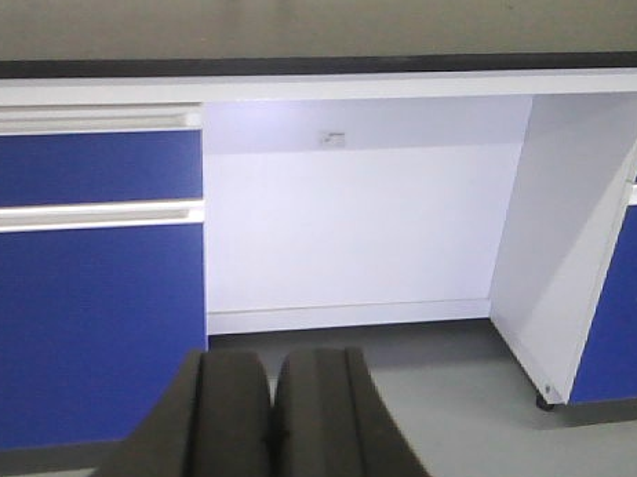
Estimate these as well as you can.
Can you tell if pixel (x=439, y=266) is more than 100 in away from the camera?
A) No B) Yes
A) No

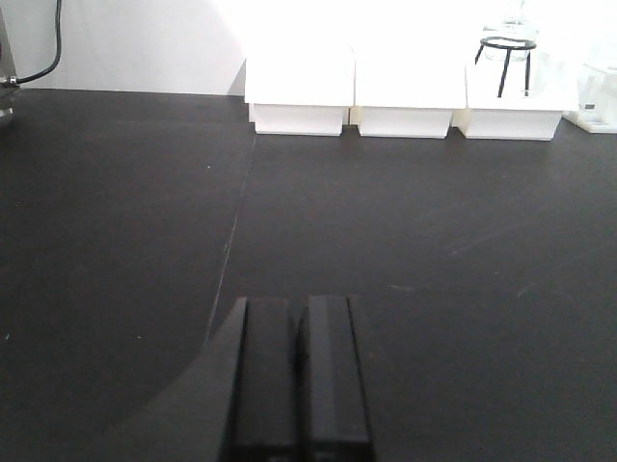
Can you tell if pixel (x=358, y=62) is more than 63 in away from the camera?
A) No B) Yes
A) No

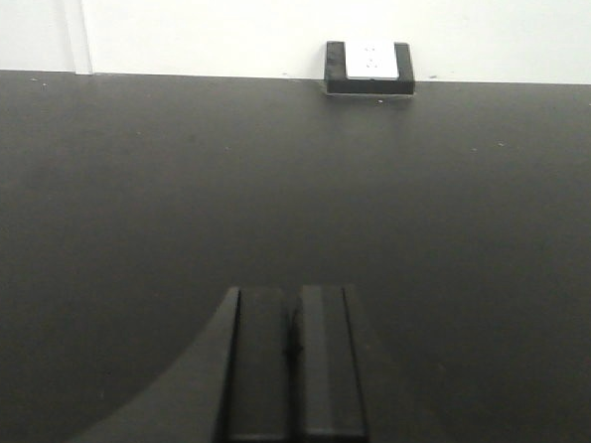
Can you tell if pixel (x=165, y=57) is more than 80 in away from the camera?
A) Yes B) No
B) No

